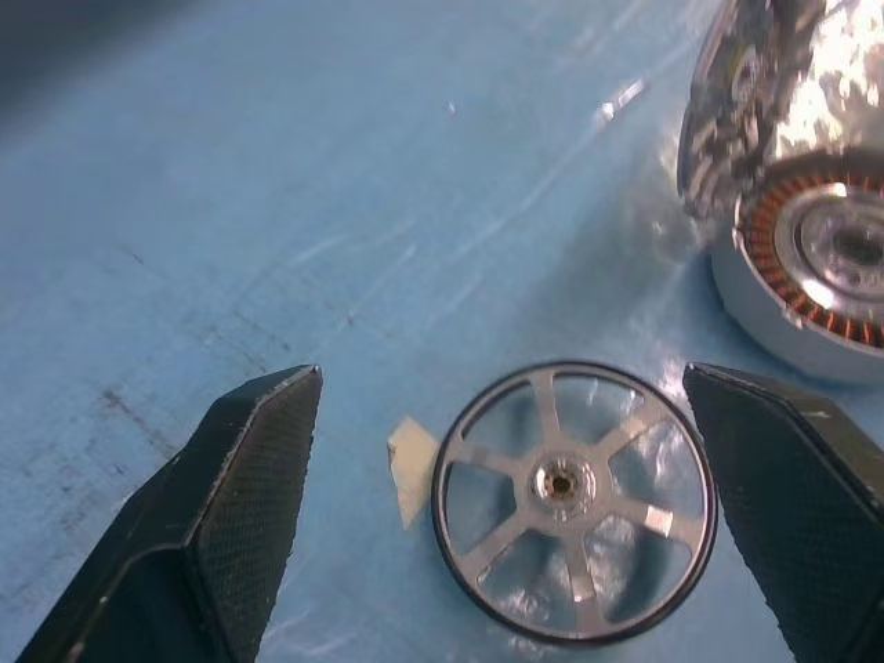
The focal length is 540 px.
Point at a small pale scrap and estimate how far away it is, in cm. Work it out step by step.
Position in the image: (412, 448)
Edge pixels: (413, 420), (413, 520)
Size in pixels = 520 − 420 = 100 px
Actual size ≈ 3.4 cm
Distance from the camera = focal length × actual size / size in pixels = 540 × 3.4 / 100 = 18.4 cm
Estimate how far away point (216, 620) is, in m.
0.063
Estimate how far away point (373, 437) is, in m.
0.193
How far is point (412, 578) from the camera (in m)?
0.170
